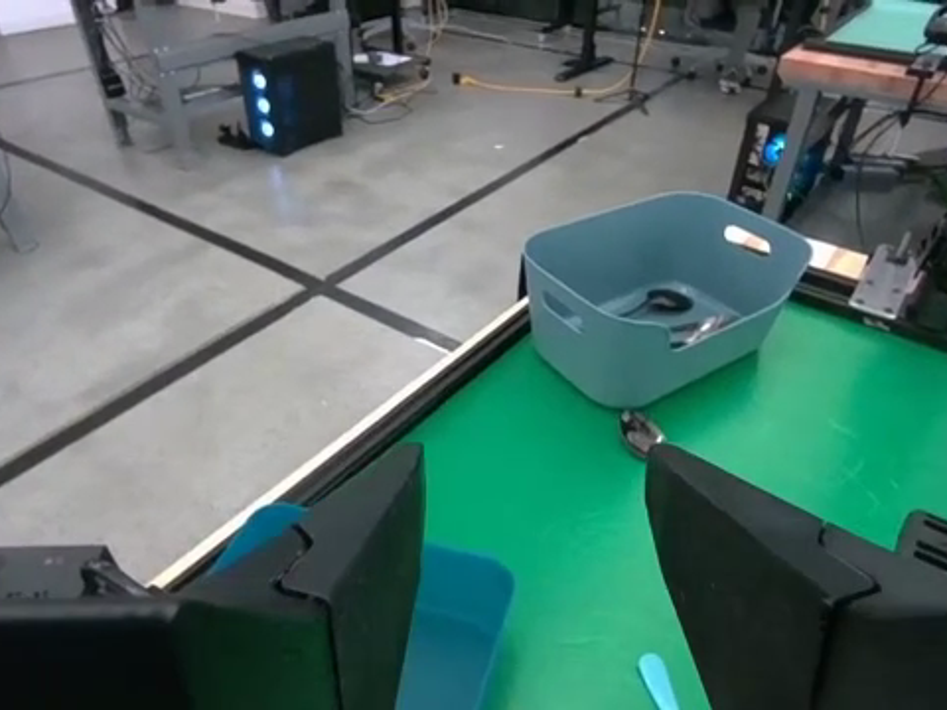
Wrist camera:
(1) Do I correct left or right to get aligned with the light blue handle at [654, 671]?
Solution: Right, I think.
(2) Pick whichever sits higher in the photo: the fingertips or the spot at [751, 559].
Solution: In the photo, the fingertips appear higher than the spot at [751, 559].
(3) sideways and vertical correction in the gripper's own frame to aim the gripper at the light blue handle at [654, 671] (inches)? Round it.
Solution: You'd move 4 in to the right and 11 in down.
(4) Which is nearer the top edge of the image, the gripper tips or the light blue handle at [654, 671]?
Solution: The gripper tips are nearer the top of the image than the light blue handle at [654, 671].
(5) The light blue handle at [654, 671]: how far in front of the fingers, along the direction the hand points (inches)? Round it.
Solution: It's 9 in.
